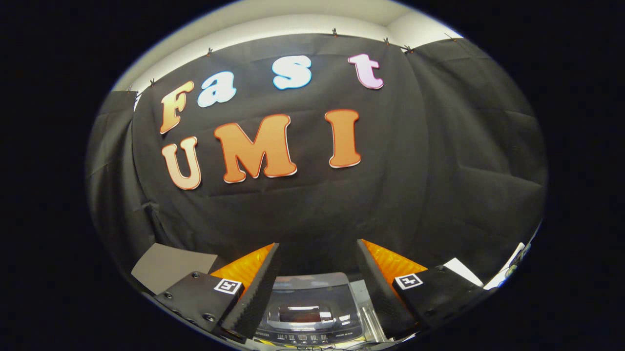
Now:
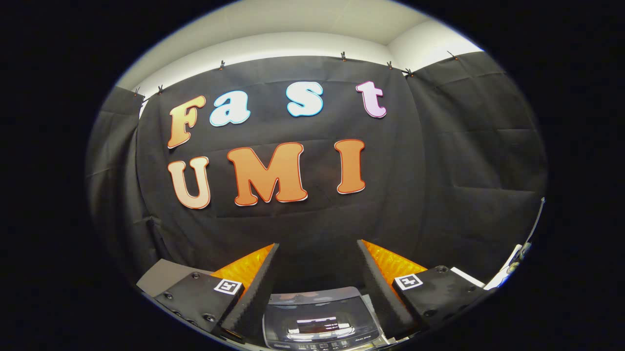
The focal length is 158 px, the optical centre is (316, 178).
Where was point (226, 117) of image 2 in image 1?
[213, 97]
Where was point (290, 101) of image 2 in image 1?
[276, 75]
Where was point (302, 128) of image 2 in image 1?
[289, 100]
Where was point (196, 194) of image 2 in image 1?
[188, 174]
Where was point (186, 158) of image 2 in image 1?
[177, 140]
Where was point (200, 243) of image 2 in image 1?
[195, 225]
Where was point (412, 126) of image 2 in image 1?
[412, 99]
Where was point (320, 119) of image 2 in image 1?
[308, 90]
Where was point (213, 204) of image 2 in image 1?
[204, 183]
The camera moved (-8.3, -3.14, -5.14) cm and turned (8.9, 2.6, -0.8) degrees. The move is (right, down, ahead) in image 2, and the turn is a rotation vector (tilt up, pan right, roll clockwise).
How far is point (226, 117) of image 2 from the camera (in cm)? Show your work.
In image 1: (213, 97)
Lens distortion: too large to triangulate
Estimated depth ≈ 68.1 cm
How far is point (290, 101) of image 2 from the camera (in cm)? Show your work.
In image 1: (276, 75)
Lens distortion: too large to triangulate
Estimated depth ≈ 74.8 cm
